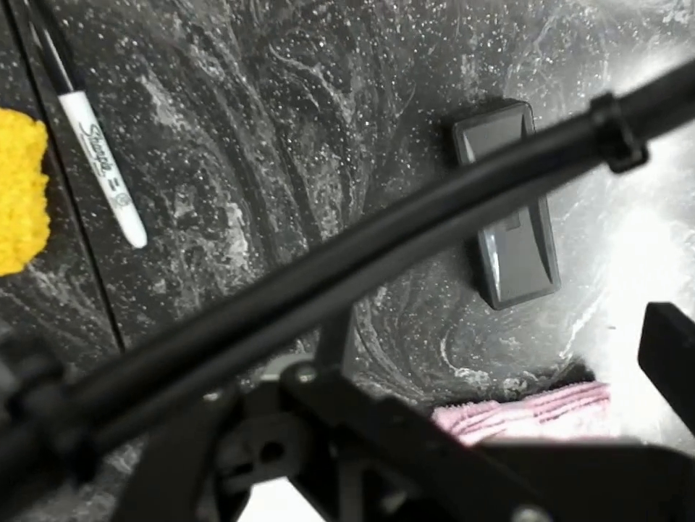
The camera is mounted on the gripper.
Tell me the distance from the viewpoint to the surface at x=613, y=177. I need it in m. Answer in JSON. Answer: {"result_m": 0.339}
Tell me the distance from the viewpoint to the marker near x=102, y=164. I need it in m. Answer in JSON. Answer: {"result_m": 0.300}
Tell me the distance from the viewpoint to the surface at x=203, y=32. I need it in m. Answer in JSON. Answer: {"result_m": 0.292}
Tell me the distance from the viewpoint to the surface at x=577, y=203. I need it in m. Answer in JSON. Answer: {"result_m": 0.343}
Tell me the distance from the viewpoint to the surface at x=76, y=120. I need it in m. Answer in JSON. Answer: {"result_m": 0.292}
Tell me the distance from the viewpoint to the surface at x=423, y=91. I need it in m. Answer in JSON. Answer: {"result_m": 0.312}
